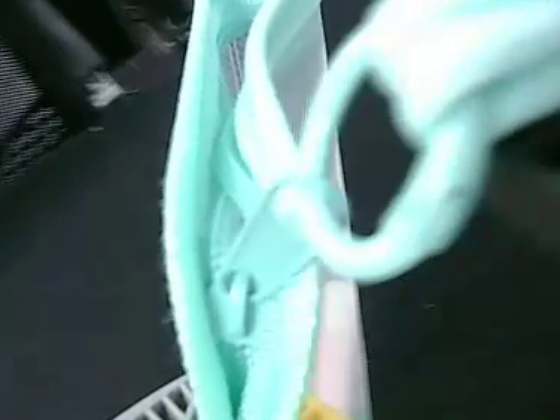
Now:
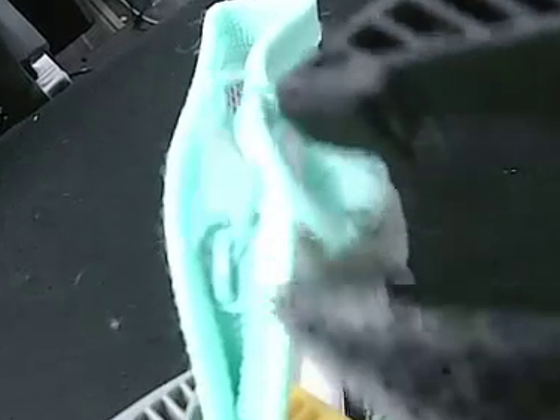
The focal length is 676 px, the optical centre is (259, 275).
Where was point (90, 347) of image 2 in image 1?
hidden
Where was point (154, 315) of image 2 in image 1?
hidden
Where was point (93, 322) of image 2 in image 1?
hidden
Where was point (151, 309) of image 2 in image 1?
hidden
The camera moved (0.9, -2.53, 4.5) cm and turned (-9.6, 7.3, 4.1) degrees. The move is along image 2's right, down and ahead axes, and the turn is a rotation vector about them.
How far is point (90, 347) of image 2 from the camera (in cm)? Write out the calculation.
Same point in image 1: hidden, so can't triangulate
Estimated depth ≈ 31.9 cm
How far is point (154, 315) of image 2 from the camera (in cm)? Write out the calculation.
Same point in image 1: hidden, so can't triangulate
Estimated depth ≈ 31.6 cm
